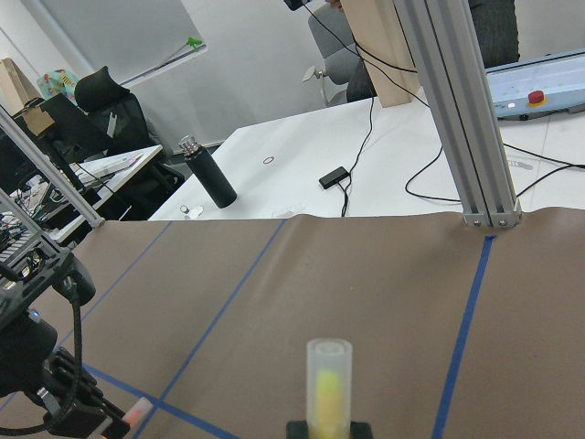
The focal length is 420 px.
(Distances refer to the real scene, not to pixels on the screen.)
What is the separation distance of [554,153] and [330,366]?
2.652 ft

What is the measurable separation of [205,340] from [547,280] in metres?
0.497

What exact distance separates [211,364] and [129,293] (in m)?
0.378

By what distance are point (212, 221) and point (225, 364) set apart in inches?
17.25

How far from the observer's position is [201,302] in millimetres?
772

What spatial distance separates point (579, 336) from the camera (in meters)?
0.419

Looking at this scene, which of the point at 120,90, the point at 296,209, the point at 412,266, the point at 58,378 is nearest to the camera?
the point at 58,378

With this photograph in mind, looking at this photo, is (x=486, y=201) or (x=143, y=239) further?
(x=143, y=239)

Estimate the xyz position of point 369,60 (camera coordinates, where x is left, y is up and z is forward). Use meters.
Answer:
(-0.218, 0.445, 1.194)

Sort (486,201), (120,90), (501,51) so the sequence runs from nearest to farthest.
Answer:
1. (486,201)
2. (501,51)
3. (120,90)

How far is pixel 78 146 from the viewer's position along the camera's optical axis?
2.043m

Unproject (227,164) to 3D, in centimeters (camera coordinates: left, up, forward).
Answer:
(23.9, 19.6, 154.1)

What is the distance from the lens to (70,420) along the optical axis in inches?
15.20

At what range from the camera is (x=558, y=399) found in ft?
1.269

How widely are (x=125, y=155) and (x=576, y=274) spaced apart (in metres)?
2.270

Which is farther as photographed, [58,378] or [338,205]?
[338,205]

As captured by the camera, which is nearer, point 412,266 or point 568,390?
point 568,390

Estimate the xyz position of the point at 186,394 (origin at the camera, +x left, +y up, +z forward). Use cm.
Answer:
(15.6, -25.8, 61.6)

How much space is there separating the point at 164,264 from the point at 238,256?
21.6 centimetres

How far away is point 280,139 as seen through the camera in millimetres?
1474

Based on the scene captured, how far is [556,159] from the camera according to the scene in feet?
2.525

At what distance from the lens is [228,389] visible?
58.5 centimetres

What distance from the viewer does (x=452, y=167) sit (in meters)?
0.541
